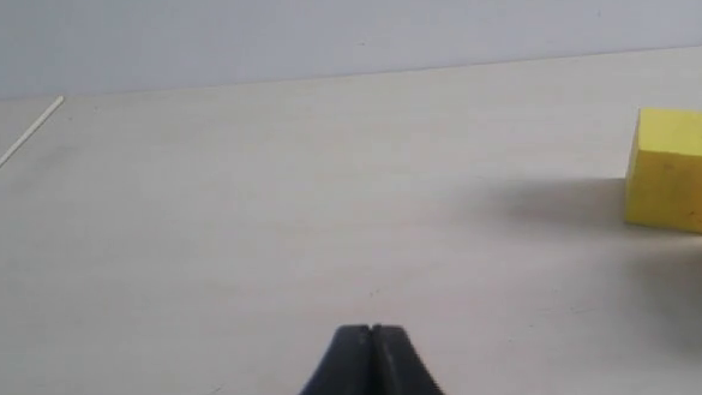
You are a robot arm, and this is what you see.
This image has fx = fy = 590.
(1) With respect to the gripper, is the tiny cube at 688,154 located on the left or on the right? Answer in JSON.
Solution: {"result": "right"}
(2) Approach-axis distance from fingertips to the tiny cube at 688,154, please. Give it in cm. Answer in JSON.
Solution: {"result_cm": 25.6}
